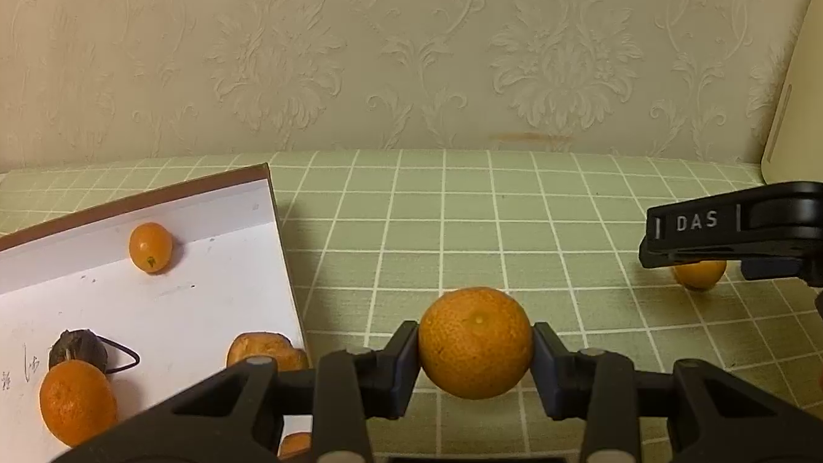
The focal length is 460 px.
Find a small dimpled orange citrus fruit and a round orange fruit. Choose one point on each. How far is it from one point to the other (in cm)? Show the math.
Small dimpled orange citrus fruit: pixel (476, 334), depth ≈ 13.1 cm
Round orange fruit: pixel (152, 246), depth ≈ 23.5 cm
Offset across the image ≈ 20.6 cm
Depth offset = 23.5 − 13.1 = 10.4 cm
Straight-line distance = √(offset across the image² + depth offset²) = √(20.6² + 10.4²) = 23.1 cm
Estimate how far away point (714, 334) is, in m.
0.23
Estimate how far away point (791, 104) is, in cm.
33.3
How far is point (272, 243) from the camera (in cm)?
27.9
